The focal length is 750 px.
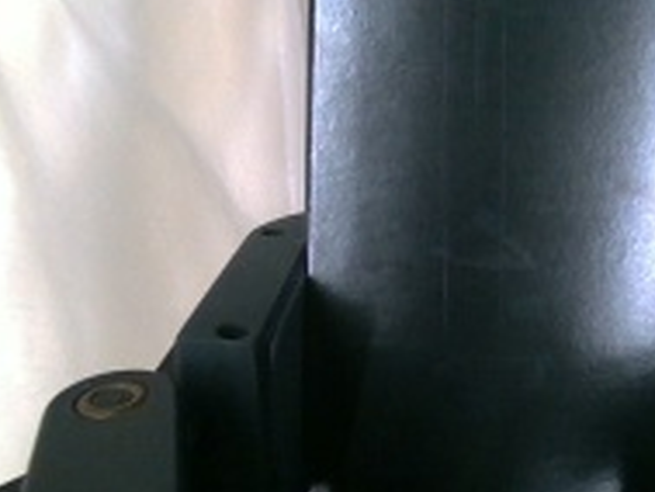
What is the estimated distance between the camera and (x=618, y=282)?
0.273 feet

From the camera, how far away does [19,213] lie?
0.547ft

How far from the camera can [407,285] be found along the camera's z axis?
0.289 feet

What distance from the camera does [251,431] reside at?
0.08 metres

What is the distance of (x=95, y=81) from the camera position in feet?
0.53

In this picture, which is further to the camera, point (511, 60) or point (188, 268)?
point (188, 268)

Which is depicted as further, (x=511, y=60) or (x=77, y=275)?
(x=77, y=275)

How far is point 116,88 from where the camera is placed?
16.0 centimetres

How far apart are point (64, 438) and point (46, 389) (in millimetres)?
103

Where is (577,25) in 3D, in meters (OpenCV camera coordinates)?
(0.029, -0.026, 0.084)

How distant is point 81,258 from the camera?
164 millimetres

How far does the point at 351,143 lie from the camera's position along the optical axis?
90 millimetres

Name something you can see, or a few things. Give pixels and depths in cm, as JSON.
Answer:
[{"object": "bag", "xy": [19, 116], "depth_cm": 16.5}, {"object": "black bar", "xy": [538, 202], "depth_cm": 8.5}]

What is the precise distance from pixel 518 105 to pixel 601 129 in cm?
1.0

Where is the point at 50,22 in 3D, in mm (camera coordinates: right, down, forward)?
(-54, -44, 162)

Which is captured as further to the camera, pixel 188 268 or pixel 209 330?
pixel 188 268

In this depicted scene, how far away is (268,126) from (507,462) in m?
0.09
